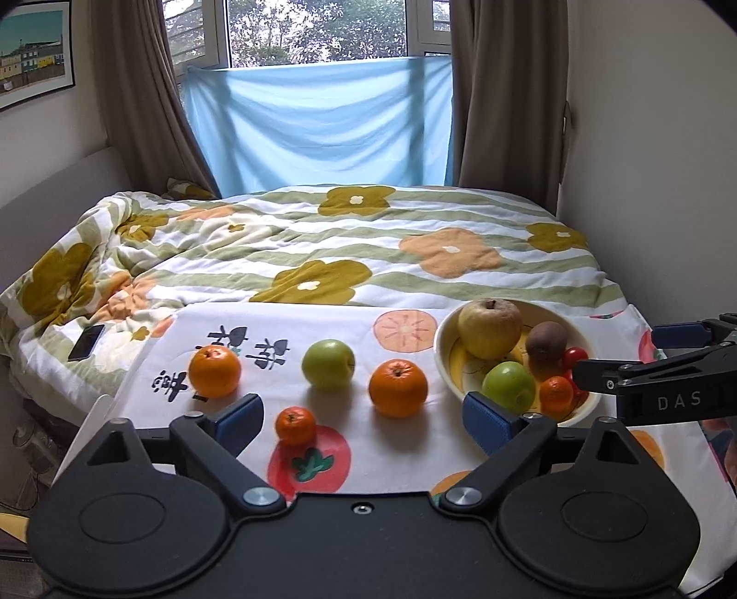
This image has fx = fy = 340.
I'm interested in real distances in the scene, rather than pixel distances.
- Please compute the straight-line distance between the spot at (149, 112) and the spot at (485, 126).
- 1574 mm
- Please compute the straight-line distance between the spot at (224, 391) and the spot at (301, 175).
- 1462 mm
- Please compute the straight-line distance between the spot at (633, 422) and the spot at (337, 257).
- 849 mm
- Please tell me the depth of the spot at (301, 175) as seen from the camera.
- 1562 mm
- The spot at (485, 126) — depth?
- 1216 mm
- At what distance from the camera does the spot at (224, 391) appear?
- 337 mm
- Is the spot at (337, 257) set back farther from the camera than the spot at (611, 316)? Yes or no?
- Yes
